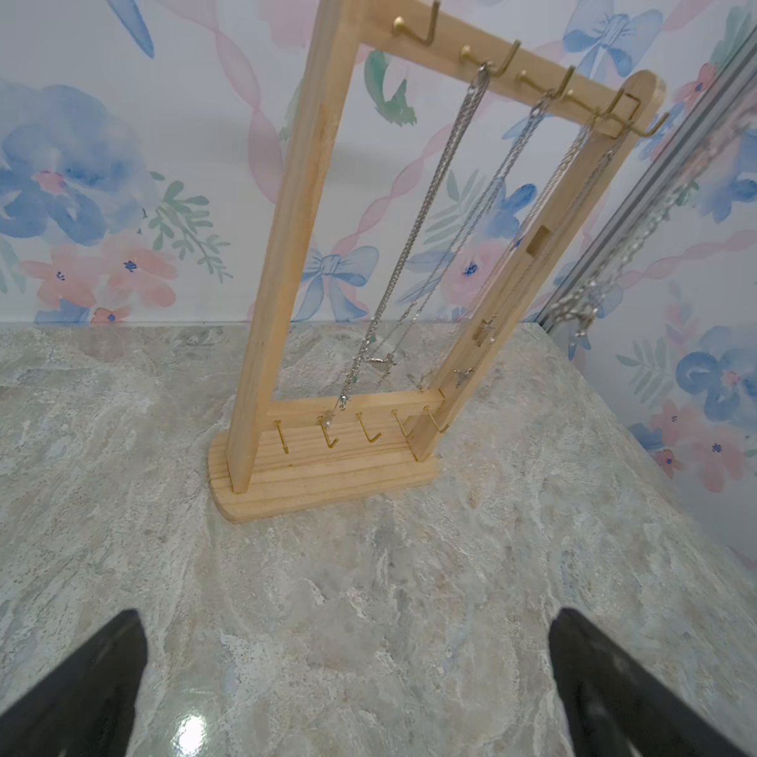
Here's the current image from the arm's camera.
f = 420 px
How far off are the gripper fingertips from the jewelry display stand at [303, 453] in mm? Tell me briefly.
Approximately 347mm.
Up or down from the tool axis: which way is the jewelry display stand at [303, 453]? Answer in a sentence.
Move the gripper down.
